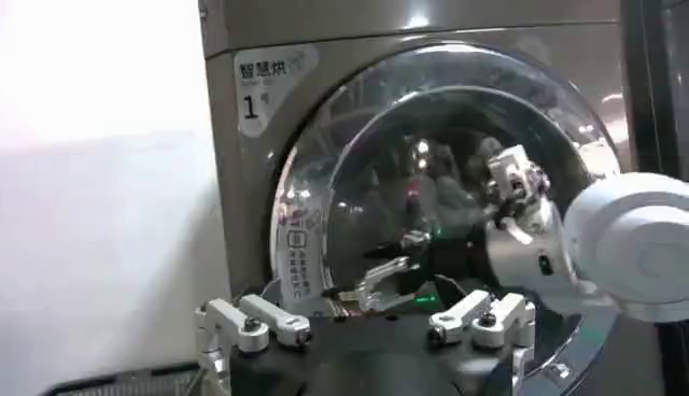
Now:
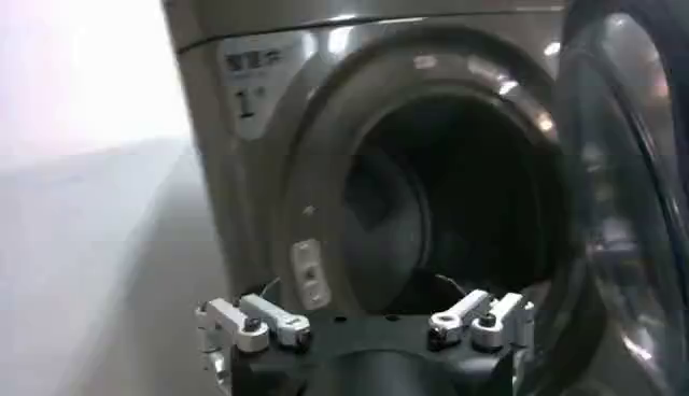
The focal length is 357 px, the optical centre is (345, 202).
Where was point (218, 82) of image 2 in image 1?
[232, 87]
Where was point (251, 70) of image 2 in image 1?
[259, 78]
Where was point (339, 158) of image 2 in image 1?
[326, 161]
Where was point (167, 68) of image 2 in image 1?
hidden
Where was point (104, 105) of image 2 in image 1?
[189, 88]
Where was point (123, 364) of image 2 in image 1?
[181, 306]
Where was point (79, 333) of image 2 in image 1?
[152, 274]
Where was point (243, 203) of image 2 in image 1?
[242, 191]
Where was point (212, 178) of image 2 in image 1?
[222, 167]
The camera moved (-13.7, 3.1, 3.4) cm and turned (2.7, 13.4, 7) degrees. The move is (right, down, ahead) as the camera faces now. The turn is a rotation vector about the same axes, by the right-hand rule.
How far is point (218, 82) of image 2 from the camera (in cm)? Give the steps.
In image 1: (232, 87)
Lens distortion: small
Without the rotation = (232, 87) rotated by (-2.7, -13.4, -7) degrees = (119, 115)
Shift in x = 119 − 218 = -99 px
Pixels from centre = 119 − 345 = -226 px
Depth = (focal length × move right − pixels from centre × move ahead) ÷ shift = (357 × (-13.7) − (-226) × 3.4) ÷ (-99) = (-4890.9 − (-768.4)) ÷ (-99) = -4122.5 ÷ (-99) = 41.6 cm
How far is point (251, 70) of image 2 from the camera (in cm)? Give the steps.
In image 1: (259, 78)
Lens distortion: small
Without the rotation = (259, 78) rotated by (-2.7, -13.4, -7) degrees = (151, 103)
Shift in x = 151 − 251 = -100 px
Pixels from centre = 151 − 345 = -194 px
Depth = (focal length × move right − pixels from centre × move ahead) ÷ shift = (357 × (-13.7) − (-194) × 3.4) ÷ (-100) = (-4890.9 − (-659.6)) ÷ (-100) = -4231.3 ÷ (-100) = 42.3 cm
